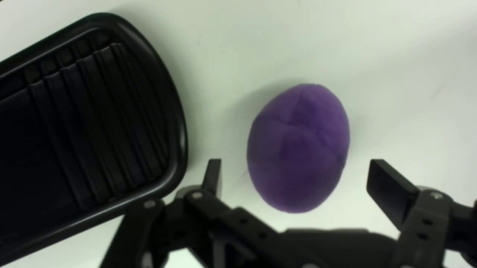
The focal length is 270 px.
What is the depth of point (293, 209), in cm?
17.5
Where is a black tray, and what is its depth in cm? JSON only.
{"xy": [93, 136], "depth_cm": 24.2}
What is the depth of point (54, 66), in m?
0.240
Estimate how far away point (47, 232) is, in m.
0.231
